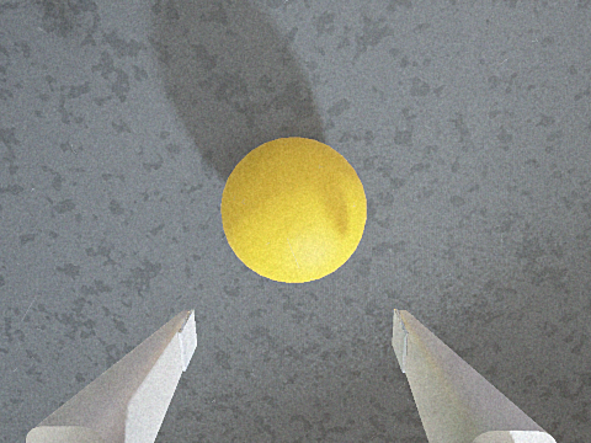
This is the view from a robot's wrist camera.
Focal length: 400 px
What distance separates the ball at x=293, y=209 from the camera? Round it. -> 15 centimetres
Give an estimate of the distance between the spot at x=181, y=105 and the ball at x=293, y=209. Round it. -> 10 centimetres
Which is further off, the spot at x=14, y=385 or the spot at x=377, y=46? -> the spot at x=14, y=385
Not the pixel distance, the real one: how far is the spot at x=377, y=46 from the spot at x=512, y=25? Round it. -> 6 centimetres
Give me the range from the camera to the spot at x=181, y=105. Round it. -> 20 centimetres
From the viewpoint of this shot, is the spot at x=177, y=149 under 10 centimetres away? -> no
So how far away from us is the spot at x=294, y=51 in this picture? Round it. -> 20 centimetres
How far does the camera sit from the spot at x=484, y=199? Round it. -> 22 centimetres
